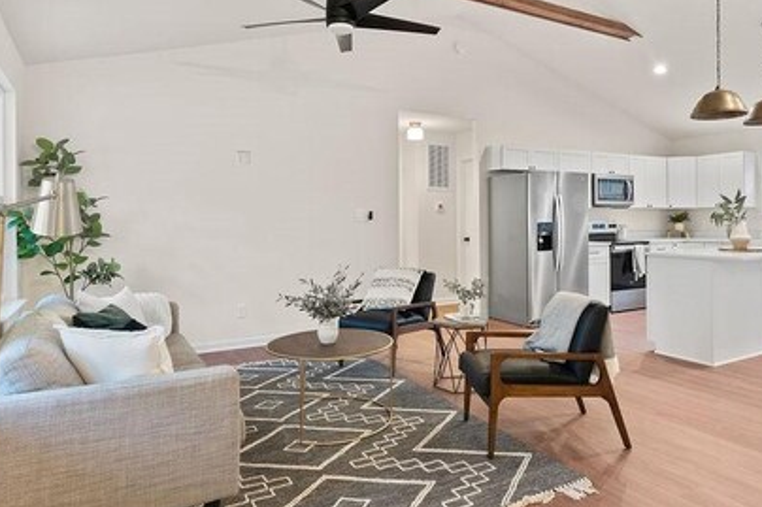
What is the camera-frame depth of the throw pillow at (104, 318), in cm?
291.8
